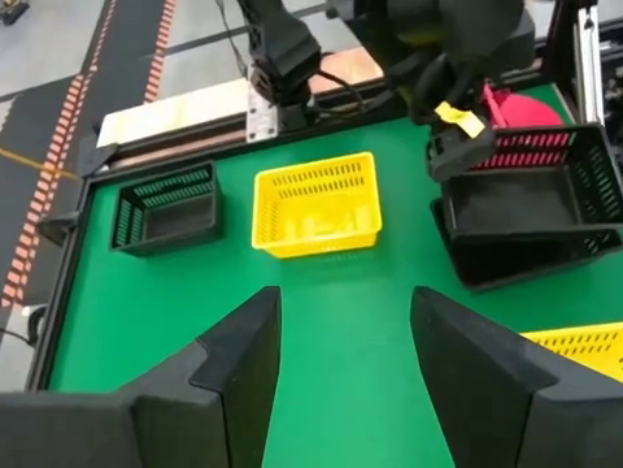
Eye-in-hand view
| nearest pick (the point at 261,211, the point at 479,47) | The point at 479,47. |
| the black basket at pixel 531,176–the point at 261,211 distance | 0.31 metres. |
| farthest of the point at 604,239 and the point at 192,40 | The point at 192,40. |
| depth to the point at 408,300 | 0.47 metres. |
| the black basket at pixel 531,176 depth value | 0.46 metres. |
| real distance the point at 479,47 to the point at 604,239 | 0.27 metres. |
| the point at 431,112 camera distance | 0.36 metres. |
